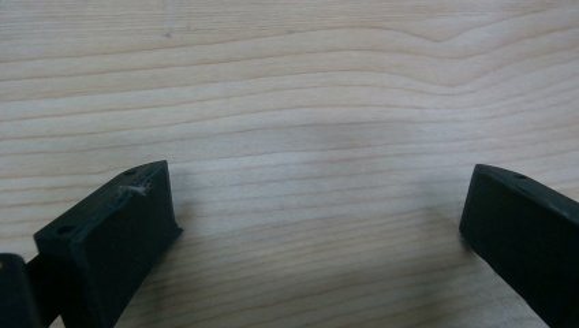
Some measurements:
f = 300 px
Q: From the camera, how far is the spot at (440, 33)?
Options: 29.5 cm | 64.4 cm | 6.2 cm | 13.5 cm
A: 13.5 cm
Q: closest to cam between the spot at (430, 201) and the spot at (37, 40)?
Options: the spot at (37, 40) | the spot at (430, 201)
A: the spot at (430, 201)
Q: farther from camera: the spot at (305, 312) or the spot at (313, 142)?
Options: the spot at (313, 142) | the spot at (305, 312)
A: the spot at (313, 142)
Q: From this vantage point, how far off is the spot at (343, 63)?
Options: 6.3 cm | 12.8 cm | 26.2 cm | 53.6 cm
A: 12.8 cm
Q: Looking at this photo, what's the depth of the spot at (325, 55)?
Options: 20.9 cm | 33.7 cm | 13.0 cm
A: 13.0 cm
